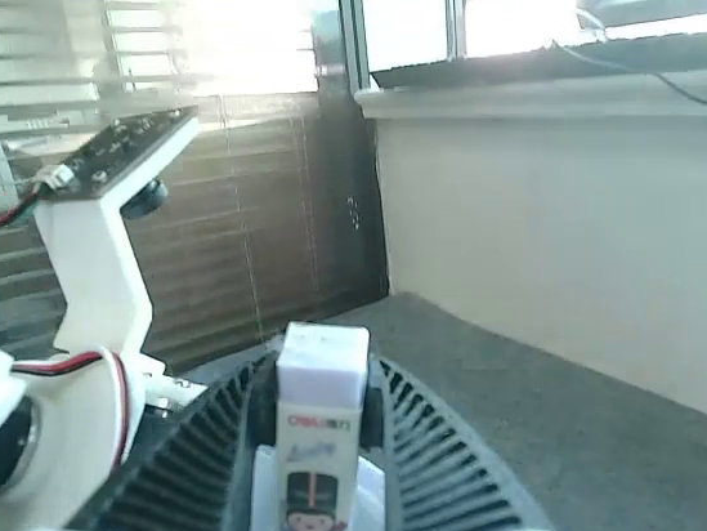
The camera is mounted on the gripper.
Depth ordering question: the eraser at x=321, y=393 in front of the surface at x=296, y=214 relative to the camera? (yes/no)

Yes.

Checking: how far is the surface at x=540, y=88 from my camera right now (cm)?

Around 57.0 centimetres.

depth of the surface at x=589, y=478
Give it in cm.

Around 43.8 centimetres.

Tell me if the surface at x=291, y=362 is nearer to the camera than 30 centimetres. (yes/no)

Yes.

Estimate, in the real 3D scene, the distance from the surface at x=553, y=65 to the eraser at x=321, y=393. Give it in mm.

Around 524 millimetres.

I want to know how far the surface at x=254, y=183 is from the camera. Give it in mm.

Around 739 millimetres.

